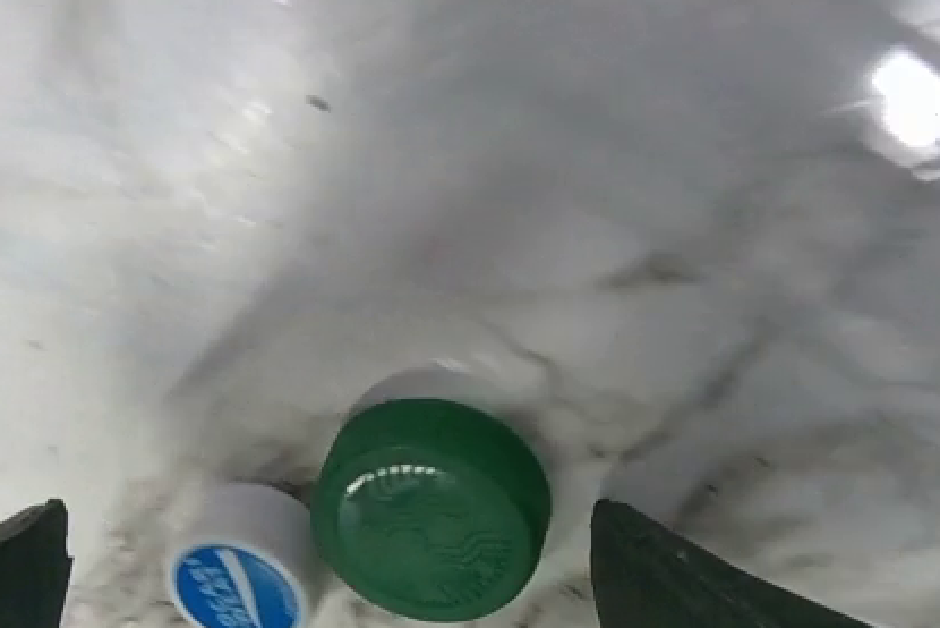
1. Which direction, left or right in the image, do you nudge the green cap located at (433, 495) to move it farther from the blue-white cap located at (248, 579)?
right
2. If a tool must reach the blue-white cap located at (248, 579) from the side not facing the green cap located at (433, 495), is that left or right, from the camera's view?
left
